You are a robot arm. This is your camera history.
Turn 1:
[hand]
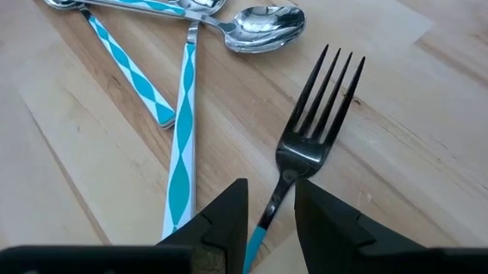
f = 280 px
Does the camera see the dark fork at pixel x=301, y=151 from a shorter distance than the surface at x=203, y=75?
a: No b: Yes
b
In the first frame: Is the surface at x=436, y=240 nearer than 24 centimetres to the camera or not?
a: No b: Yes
b
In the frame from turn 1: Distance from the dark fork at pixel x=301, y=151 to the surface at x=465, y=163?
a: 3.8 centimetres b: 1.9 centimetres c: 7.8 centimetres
c
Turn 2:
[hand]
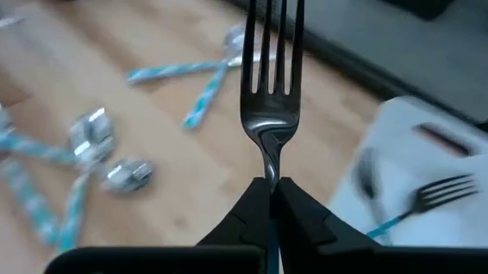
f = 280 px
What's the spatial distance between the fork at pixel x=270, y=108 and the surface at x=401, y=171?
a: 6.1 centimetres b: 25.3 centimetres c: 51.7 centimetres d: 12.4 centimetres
b
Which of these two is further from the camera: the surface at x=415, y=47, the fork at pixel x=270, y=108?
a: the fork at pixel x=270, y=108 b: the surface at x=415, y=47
b
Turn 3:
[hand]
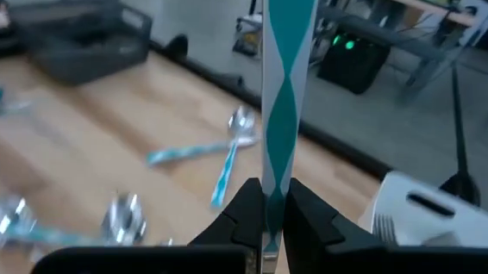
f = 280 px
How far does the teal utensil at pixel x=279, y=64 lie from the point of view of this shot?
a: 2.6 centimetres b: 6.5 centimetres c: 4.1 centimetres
b
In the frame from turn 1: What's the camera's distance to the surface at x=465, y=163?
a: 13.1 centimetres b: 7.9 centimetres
a
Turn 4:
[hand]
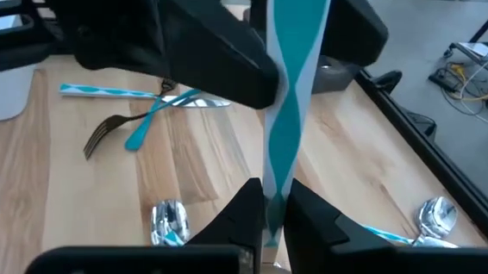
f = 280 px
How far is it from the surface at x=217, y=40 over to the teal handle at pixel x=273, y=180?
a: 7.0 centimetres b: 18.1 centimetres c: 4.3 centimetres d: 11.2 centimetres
c
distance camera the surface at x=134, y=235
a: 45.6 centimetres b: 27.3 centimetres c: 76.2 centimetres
b
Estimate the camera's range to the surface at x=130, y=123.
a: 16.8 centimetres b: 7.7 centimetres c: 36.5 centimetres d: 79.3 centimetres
c
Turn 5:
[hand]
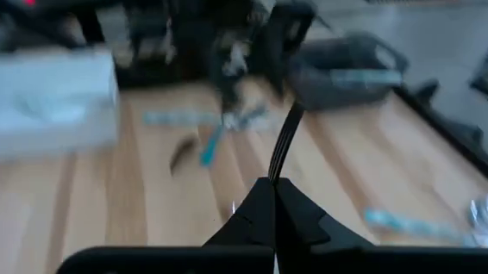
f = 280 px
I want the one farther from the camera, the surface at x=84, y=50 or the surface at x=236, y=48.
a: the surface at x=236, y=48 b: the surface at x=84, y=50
b
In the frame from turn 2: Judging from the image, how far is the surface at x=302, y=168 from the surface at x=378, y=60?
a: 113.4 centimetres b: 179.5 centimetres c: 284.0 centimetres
b
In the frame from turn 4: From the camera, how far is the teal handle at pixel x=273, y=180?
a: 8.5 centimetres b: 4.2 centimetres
a
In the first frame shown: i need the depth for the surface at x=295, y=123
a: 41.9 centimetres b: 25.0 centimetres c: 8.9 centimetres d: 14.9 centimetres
d
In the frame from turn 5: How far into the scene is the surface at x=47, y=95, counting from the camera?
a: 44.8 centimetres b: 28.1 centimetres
a
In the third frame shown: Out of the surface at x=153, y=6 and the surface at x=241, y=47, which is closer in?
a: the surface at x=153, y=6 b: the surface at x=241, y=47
b
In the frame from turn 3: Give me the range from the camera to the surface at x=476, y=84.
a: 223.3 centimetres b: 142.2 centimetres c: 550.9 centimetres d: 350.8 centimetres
d
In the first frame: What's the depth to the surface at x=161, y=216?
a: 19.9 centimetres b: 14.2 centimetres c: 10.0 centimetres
b
